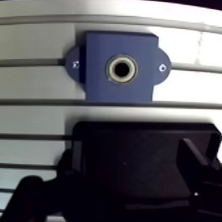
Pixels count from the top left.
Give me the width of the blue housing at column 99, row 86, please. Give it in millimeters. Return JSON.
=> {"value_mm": 76}
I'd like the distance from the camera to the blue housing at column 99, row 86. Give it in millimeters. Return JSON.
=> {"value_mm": 275}
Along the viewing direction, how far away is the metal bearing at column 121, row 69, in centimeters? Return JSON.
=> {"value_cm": 27}
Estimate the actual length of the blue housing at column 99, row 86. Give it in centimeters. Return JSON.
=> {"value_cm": 12}
